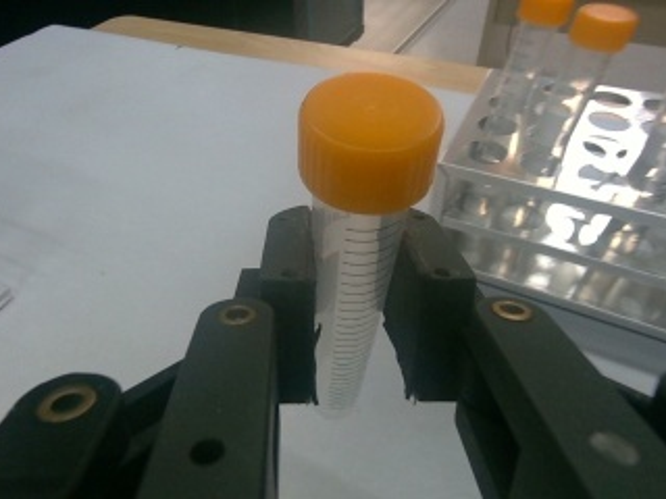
nearest to cam (the spot at (x=207, y=61)|the spot at (x=319, y=217))	The spot at (x=319, y=217)
distance from the spot at (x=182, y=34) to the spot at (x=53, y=84)	7.4 inches
the spot at (x=7, y=50) camera distance	19.5 inches
